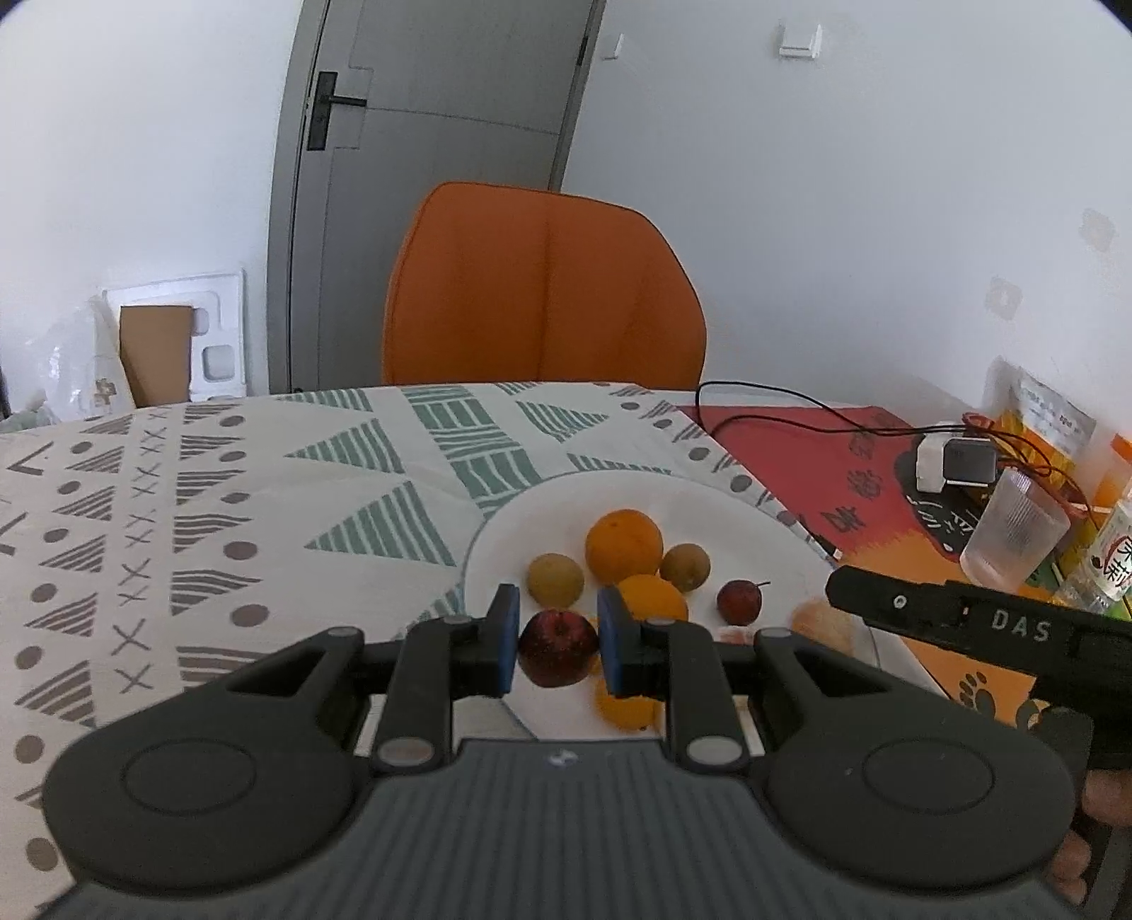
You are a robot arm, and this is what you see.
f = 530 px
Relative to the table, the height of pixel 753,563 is 2.1 centimetres.
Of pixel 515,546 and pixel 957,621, pixel 515,546 is lower.
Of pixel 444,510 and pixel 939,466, pixel 444,510 is lower.
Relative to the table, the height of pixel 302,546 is 0.0 centimetres.
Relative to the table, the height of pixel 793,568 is 2.9 centimetres.
